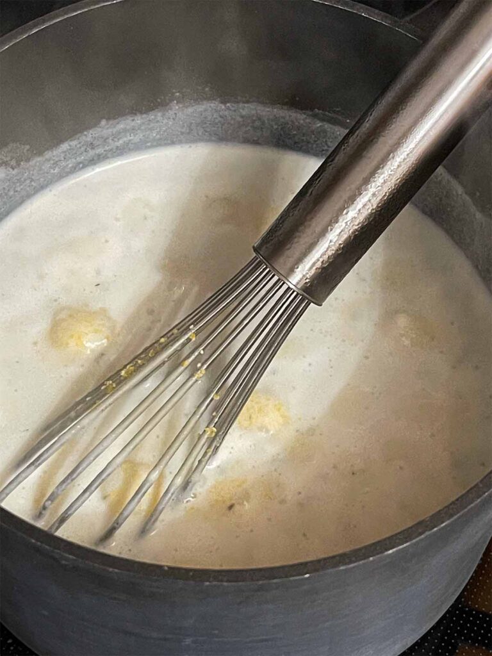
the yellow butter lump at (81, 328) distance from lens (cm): 49.8
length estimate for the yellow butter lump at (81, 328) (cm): 2.5
